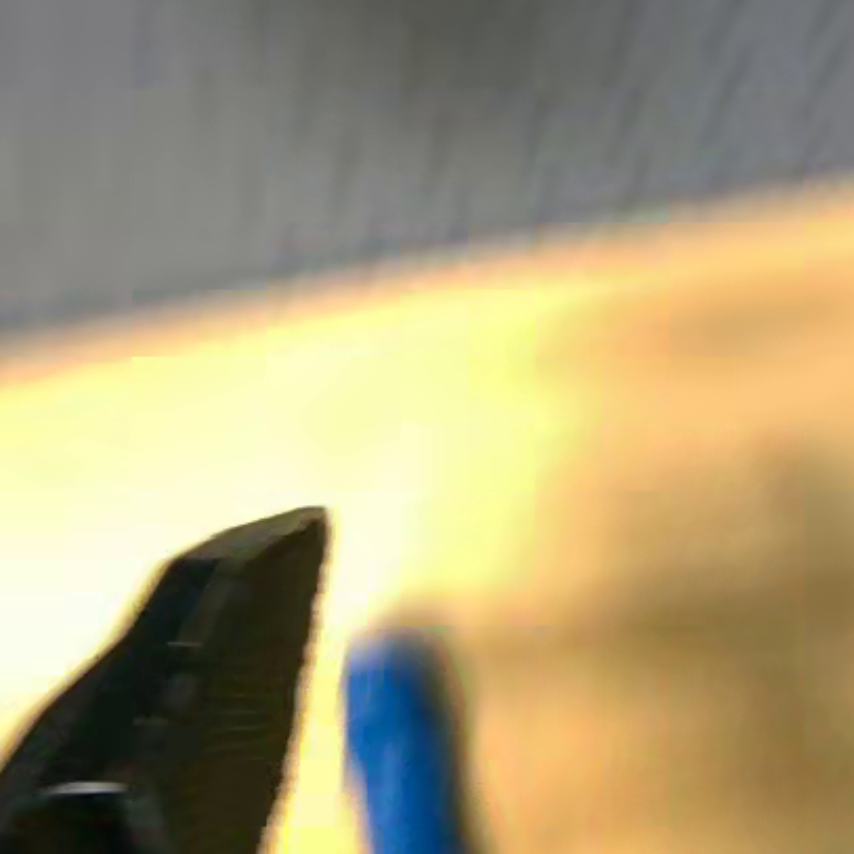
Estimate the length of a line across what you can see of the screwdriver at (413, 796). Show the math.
Physical size ≈ 2.2 cm
Edge pixels: (358, 804), (464, 790)
Size in pixels = √((464 − 358)² + (804 − 790)²) = 107 px
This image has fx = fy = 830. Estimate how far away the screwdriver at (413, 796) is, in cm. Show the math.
Depth = focal length × physical size / size in pixels = 830 × 2.2 / 107 = 17.1 cm
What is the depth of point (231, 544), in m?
0.08
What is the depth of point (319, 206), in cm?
23.5
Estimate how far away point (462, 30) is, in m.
0.20
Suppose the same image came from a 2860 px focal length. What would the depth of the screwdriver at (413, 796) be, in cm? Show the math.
Depth = focal length × physical size / size in pixels = 2860 × 2.2 / 107 = 58.8 cm
